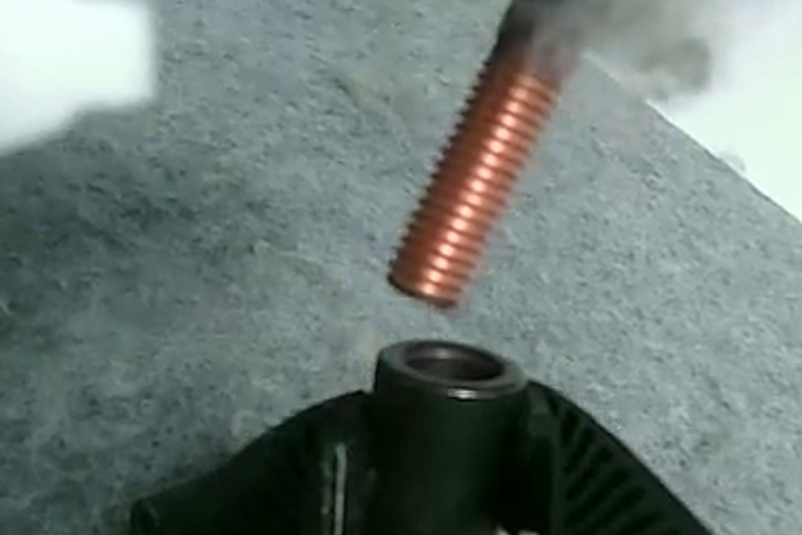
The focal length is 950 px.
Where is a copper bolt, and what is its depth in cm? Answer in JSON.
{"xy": [518, 85], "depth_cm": 11.0}
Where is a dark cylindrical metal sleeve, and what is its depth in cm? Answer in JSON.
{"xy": [448, 400], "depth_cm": 12.0}
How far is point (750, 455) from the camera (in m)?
0.314
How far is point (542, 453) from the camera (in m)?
0.118
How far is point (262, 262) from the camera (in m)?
0.288
